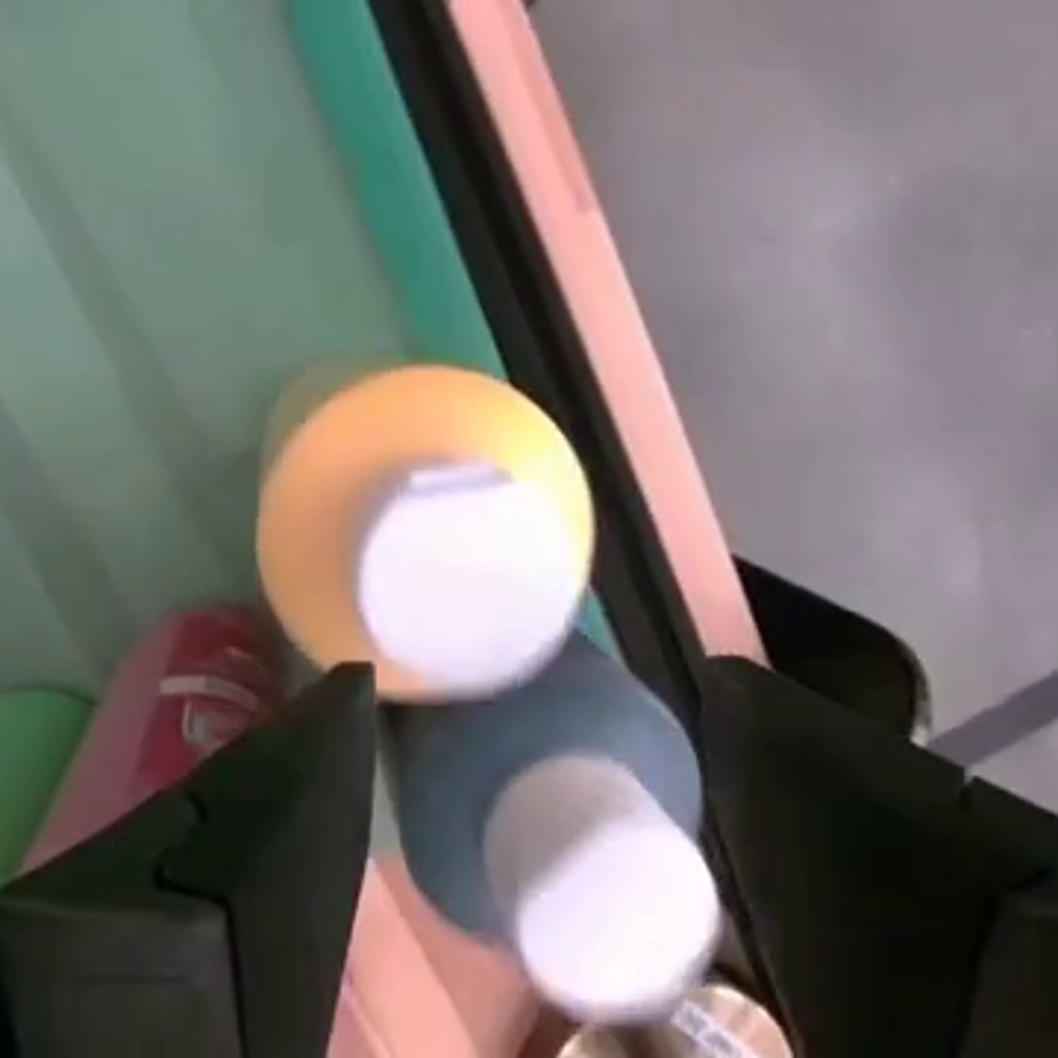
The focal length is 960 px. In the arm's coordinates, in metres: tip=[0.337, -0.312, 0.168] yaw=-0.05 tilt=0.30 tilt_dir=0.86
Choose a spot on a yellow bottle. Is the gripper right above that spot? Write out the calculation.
Yellow bottle: at (424, 530)
Spot straight below the gripper: (511, 643)
Offset right in the image ≈ -0.012 m
Offset up in the image ≈ 0.016 m
Image right, in the arm's axes = (cos(yaw), sin(yaw)) = (cos(-0.05), sin(-0.05)) = (0.999, -0.050)
Image up, in the arm's axes = (-sin(yaw), cos(yaw)) = (0.050, 0.999)
Move = offset right × image right + offset up × image up = -0.012 × (0.999, -0.050) + 0.016 × (0.050, 0.999) = (-0.011, 0.017) m
Goal = tip + move = (0.337, -0.312) + (-0.011, 0.017) = (0.326, -0.295) m
Length of the move = √((-0.011)² + 0.017²) = 0.02025 m
Lined up (within 0.02 m)? 0.02025 ≥ 0.02, so no
